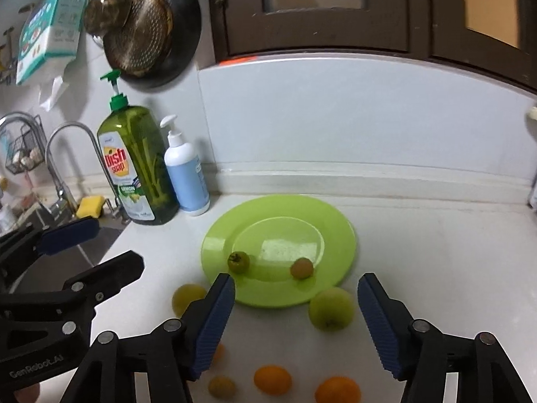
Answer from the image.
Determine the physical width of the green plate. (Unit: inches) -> 9 inches.
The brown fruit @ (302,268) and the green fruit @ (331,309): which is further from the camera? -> The brown fruit.
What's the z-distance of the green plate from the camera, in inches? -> 15 inches.
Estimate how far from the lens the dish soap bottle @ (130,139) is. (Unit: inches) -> 12 inches.
